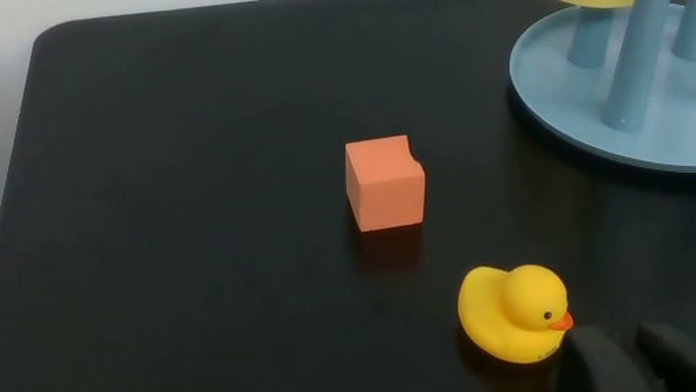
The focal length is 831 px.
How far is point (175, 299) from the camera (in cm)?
44.0
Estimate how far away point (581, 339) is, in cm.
10.9
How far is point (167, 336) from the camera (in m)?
0.421
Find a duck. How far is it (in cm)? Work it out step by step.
Pixel: (515, 312)
Edges: (458, 313), (569, 313)
Apparent span = 569 - 458 = 111 px
Actual span: about 5.1 cm
Depth = focal length * actual span / apparent span = 831 * 5.1 / 111 = 38.2 cm
